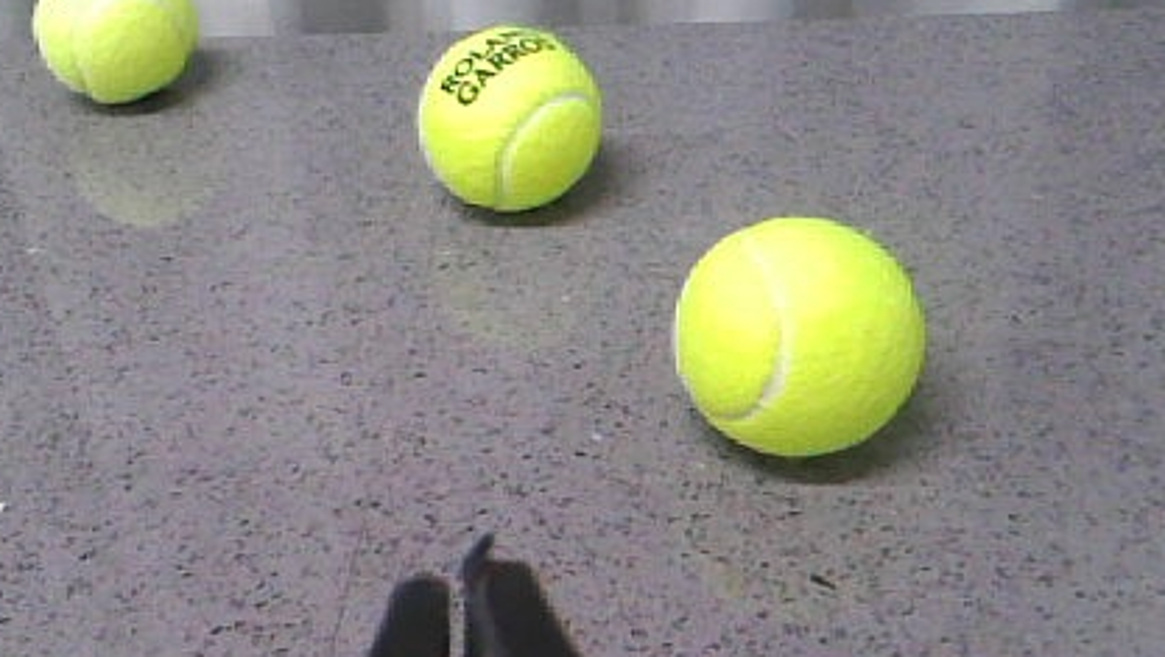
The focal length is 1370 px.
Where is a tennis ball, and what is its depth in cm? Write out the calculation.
Position in the image: (800, 331)
Endpoints: (674, 338), (923, 338)
Apparent size = 923 − 674 = 249 px
Actual size ≈ 6.5 cm
Distance from the camera = focal length × actual size ÷ apparent size = 1370 × 6.5 ÷ 249 = 35.8 cm
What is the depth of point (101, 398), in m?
0.441
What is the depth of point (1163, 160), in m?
0.510
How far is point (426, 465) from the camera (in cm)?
40.2
